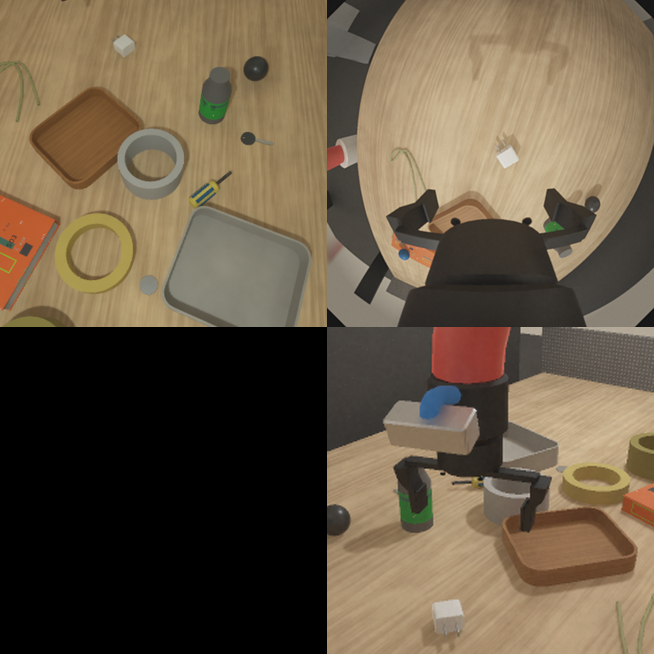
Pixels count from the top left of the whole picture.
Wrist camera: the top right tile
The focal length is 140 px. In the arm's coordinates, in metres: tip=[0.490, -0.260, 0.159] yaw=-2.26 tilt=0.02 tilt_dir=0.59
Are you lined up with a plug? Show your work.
Plug: pixel (507, 155)
Spot straight below the gripper: (492, 157)
Offset right in the picture: about 0.025 m
Offset up in the picture: about 0.009 m
Picture right, in the arm's axes = (cos(yaw), sin(yaw)) = (cos(-2.26), sin(-2.26)) = (-0.636, -0.772)
Picture up, in the arm's axes = (-sin(yaw), cos(yaw)) = (0.772, -0.636)
Move = offset right * picture right + offset up * picture up = 0.025 * (-0.636, -0.772) + 0.009 * (0.772, -0.636) = (-0.009, -0.025) m
New position = tip + move = (0.490, -0.260) + (-0.009, -0.025) = (0.481, -0.285) m
Length of the move = sqrt((-0.009)^2 + (-0.025)^2) = 0.027 m
Lined up (within 0.02 m)? 0.027 >= 0.02, so no
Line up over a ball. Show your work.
Ball: pixel (592, 204)
Spot straight below the gripper: (492, 157)
Offset right in the picture: about 0.229 m
Offset up in the picture: about -0.097 m
Picture right, in the arm's axes = (cos(yaw), sin(yaw)) = (cos(-2.26), sin(-2.26)) = (-0.636, -0.772)
Picture up, in the arm's axes = (-sin(yaw), cos(yaw)) = (0.772, -0.636)
Move = offset right * picture right + offset up * picture up = 0.229 * (-0.636, -0.772) + (-0.097) * (0.772, -0.636) = (-0.221, -0.115) m
New position = tip + move = (0.490, -0.260) + (-0.221, -0.115) = (0.269, -0.375) m
Length of the move = sqrt((-0.221)^2 + (-0.115)^2) = 0.249 m
Lined up to begin with (within 0.02 m)? 0.249 >= 0.02, so no
